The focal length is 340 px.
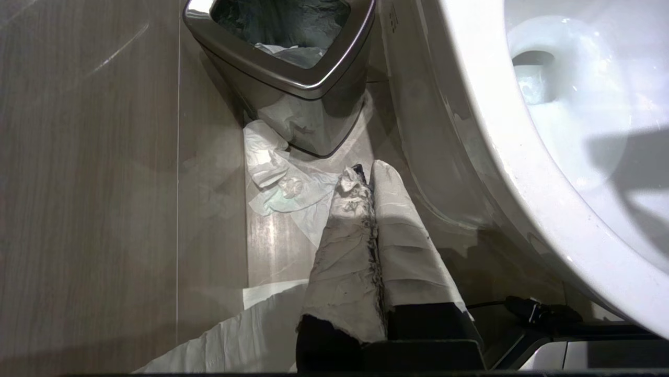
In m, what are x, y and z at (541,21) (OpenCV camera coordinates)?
(0.276, -0.227, 0.458)

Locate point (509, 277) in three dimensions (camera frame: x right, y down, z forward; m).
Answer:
(0.331, 0.162, 0.647)

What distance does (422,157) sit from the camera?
2.195ft

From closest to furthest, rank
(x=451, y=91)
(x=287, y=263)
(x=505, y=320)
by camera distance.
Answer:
(x=451, y=91)
(x=505, y=320)
(x=287, y=263)

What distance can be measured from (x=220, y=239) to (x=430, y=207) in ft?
1.344

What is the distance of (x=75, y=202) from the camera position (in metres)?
0.274

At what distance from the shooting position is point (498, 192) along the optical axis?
302 mm

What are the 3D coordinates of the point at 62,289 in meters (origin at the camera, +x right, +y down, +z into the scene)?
(-0.203, 0.073, 0.255)

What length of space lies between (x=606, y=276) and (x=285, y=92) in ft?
1.302

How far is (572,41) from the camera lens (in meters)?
0.475

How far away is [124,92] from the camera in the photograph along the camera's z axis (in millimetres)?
347

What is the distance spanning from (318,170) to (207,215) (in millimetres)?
266

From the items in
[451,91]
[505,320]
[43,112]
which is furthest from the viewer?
[505,320]

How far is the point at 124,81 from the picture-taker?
13.72 inches

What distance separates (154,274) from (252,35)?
1.339ft

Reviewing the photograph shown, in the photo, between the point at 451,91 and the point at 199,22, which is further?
the point at 199,22

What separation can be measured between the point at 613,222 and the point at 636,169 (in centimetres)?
8.1

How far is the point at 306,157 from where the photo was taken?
725mm

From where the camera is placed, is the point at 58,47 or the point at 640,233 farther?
the point at 640,233

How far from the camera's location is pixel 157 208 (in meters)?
0.389

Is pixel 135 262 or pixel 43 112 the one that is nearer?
pixel 43 112

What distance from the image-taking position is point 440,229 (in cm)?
69.2

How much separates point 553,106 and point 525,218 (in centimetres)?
28.8
